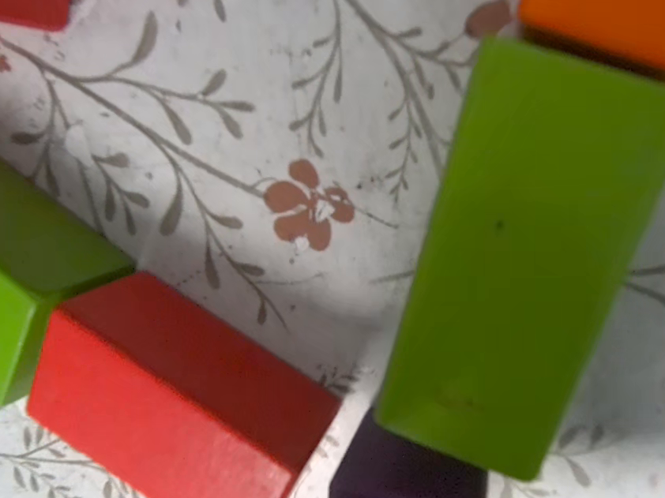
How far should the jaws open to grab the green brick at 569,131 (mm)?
29 mm.
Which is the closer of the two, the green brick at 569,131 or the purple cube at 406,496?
The green brick.
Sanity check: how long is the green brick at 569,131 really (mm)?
60 mm.
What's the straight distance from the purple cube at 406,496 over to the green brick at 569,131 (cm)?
6.3 cm.
